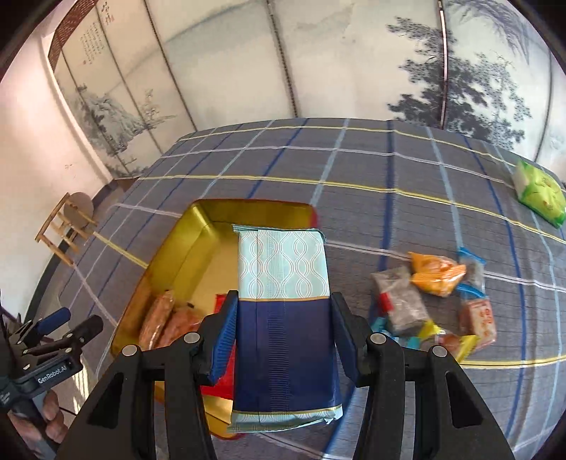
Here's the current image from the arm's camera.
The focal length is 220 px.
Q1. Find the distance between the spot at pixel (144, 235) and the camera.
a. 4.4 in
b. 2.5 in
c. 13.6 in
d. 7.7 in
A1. c

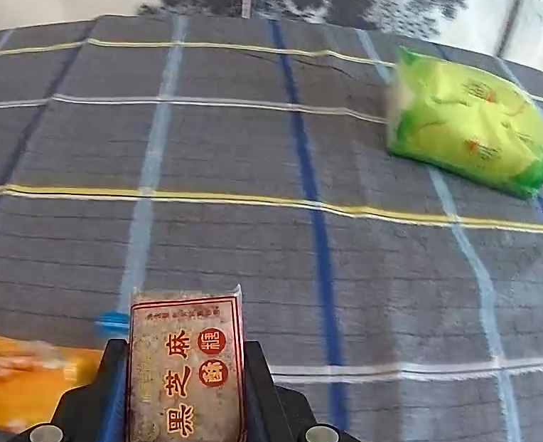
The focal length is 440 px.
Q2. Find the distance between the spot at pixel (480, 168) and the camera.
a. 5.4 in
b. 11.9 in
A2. b

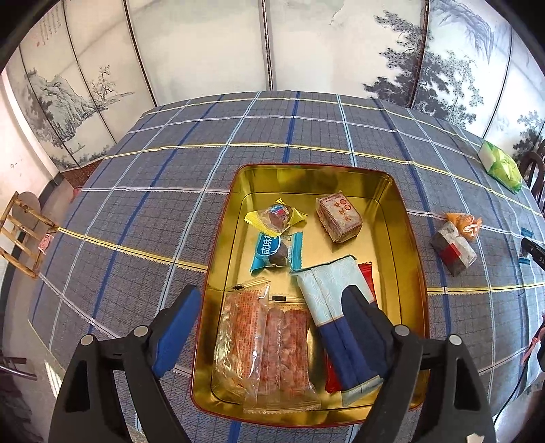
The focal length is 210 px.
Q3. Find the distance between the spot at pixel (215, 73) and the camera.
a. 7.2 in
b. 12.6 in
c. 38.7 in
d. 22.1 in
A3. d

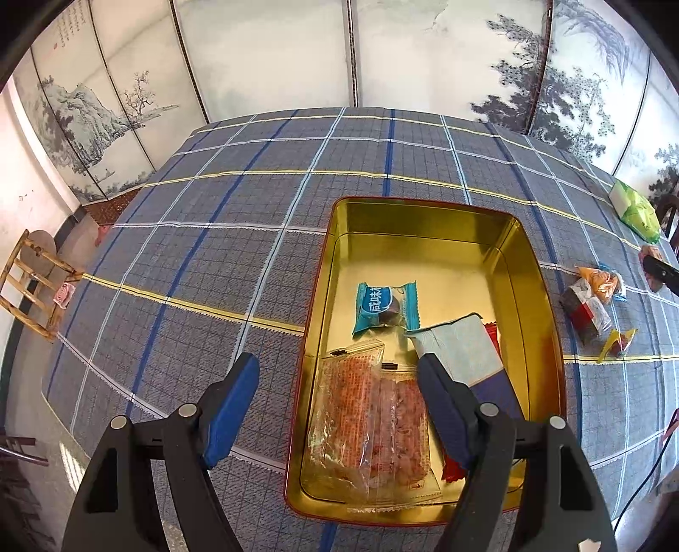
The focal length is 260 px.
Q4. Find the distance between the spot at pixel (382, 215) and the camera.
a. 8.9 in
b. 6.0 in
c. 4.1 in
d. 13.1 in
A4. a

